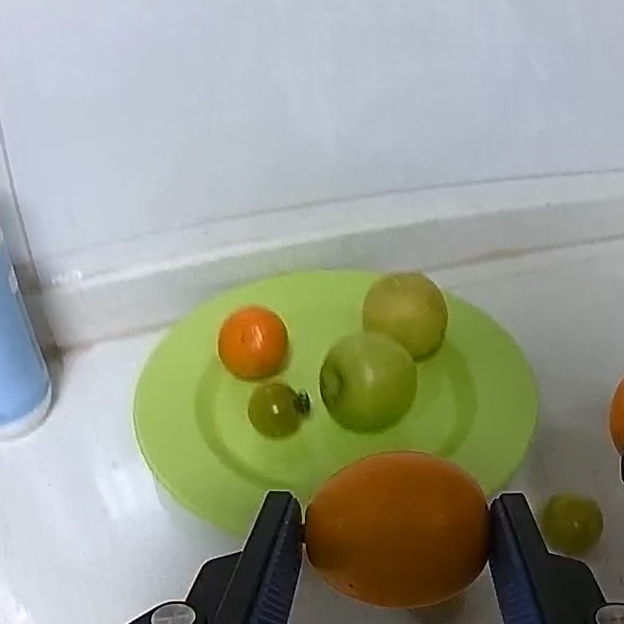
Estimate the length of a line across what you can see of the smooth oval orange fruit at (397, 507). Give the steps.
Real size ≈ 3.1 cm
Edges: (397, 452), (397, 607)
Size in pixels = 607 - 452 = 155 px
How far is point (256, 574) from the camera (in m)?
0.090
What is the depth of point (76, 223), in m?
0.330
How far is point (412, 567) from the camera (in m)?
0.105
